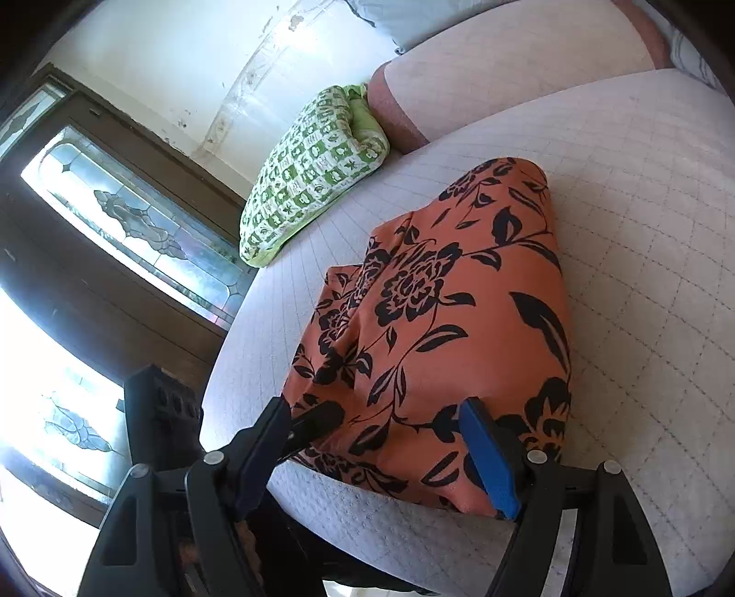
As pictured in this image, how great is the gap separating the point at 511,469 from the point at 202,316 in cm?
108.9

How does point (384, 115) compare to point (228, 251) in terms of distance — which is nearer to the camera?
point (384, 115)

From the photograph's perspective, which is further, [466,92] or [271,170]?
[271,170]

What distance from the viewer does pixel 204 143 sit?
0.872 metres

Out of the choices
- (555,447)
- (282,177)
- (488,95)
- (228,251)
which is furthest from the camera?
(228,251)

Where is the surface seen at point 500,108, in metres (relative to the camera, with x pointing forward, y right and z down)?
(0.385, 0.252, -0.411)

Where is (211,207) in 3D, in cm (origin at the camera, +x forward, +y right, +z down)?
(92.6, -62.8, -45.2)

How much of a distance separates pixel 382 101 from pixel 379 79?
7.0 cm

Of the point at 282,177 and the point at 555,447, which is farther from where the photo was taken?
the point at 282,177

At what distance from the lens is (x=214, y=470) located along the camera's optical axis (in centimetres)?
6.8

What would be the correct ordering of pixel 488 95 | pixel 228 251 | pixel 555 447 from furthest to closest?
pixel 228 251
pixel 488 95
pixel 555 447

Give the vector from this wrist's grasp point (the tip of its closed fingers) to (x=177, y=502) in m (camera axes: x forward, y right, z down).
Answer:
(-0.066, -0.066, 0.024)

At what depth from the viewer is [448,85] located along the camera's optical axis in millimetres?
397

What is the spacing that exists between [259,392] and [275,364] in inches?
2.10

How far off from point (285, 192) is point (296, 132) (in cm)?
15.6

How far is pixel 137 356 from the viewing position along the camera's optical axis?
0.719 meters

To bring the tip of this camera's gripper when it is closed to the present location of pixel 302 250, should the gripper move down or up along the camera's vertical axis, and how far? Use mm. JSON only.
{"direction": "up", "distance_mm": 196}

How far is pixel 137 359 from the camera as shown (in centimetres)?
71.9

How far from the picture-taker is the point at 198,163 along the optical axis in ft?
2.851

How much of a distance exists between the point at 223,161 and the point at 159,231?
41.5 cm

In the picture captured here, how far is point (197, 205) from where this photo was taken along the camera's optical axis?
883 mm

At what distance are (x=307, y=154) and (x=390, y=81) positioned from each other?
0.254m

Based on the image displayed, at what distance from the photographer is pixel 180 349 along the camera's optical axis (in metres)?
0.835

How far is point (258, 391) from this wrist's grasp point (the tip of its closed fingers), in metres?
0.342

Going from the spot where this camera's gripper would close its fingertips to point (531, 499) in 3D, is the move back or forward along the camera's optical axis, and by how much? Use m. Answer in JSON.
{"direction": "back", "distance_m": 0.073}

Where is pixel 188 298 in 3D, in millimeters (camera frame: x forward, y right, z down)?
(888, -674, -84)

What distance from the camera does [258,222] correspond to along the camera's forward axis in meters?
0.648
